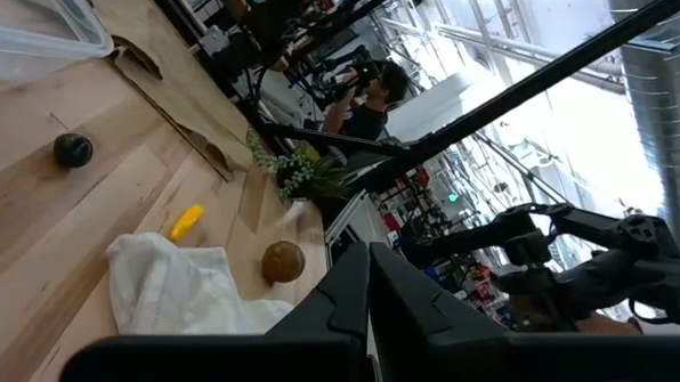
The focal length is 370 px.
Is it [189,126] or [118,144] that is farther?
[189,126]

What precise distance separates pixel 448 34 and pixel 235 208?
15.057ft

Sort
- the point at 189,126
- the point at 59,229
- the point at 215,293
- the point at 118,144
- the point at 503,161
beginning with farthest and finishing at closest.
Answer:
the point at 503,161, the point at 189,126, the point at 118,144, the point at 215,293, the point at 59,229

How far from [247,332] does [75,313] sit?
0.397 ft

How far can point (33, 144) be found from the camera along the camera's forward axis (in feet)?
0.86

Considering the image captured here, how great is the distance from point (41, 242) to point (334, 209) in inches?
24.74

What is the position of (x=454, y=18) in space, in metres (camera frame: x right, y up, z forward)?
(1.374, 2.063, 4.437)

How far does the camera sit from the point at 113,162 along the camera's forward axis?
1.063 ft

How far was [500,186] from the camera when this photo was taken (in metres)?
4.27

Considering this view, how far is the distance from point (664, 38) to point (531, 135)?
231.9 cm

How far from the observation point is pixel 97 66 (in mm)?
380

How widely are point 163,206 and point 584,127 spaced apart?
3801mm

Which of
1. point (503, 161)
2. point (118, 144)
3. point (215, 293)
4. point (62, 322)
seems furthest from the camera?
point (503, 161)

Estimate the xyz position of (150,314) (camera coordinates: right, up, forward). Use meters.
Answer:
(-0.123, -0.080, 0.236)

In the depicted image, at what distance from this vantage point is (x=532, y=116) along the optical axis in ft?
13.12

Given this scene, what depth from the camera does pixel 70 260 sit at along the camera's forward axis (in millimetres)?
239

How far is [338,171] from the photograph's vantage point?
662 mm

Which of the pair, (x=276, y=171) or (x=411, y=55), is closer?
(x=276, y=171)

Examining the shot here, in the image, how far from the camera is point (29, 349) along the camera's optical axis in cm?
19.3

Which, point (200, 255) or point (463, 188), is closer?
point (200, 255)

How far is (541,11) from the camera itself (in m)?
3.24

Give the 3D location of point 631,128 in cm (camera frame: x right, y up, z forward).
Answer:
(221.4, 47.6, 278.4)

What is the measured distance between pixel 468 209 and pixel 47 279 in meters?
4.46
